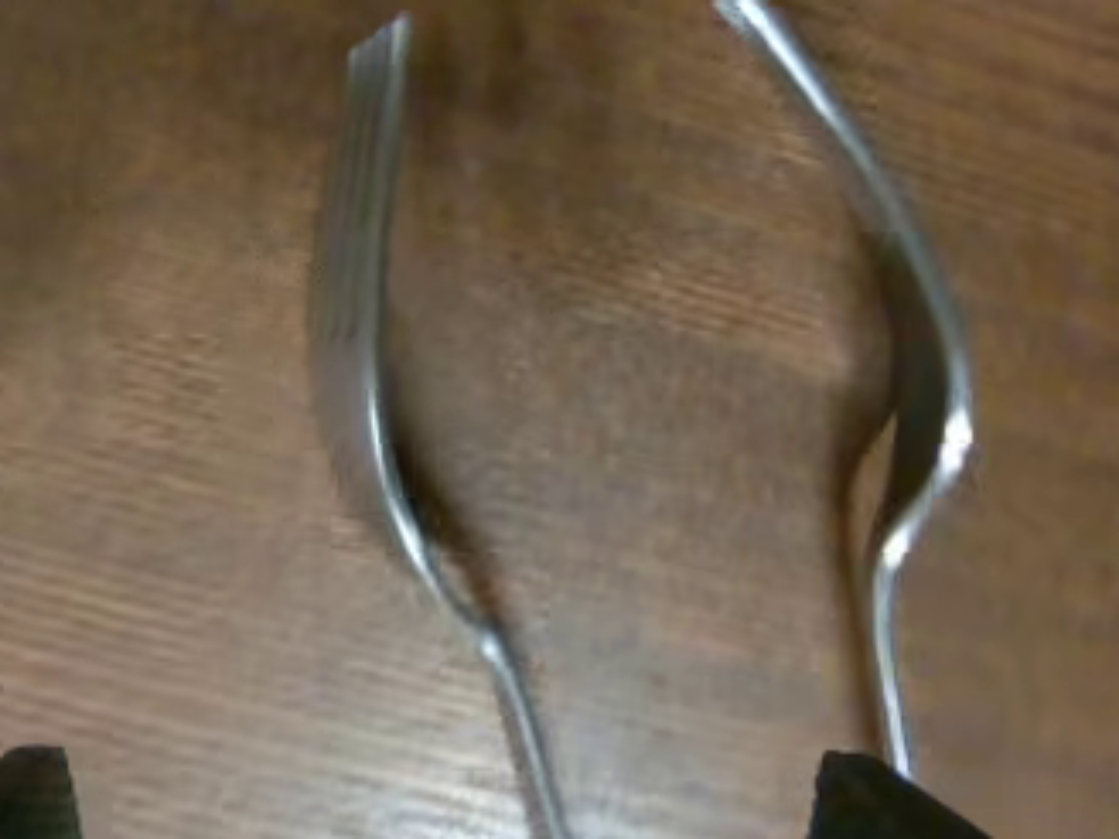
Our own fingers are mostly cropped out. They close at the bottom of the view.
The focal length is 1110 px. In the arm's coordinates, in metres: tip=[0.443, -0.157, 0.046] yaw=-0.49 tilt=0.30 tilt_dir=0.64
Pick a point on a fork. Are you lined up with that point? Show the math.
Fork: pixel (366, 151)
Spot straight below the gripper: (379, 597)
Error right in the picture ≈ -0.001 m
Error up in the picture ≈ 0.057 m
Picture right, in the arm's axes = (cos(yaw), sin(yaw)) = (cos(-0.49), sin(-0.49)) = (0.882, -0.471)
Picture up, in the arm's axes = (-sin(yaw), cos(yaw)) = (0.471, 0.882)
Move = error right × picture right + error up × picture up = -0.001 × (0.882, -0.471) + 0.057 × (0.471, 0.882) = (0.026, 0.051) m
Goal = tip + move = (0.443, -0.157) + (0.026, 0.051) = (0.469, -0.106) m
Length of the move = √(0.026² + 0.051²) = 0.057 m
Lined up (within 0.02 m)? 0.057 ≥ 0.02, so no
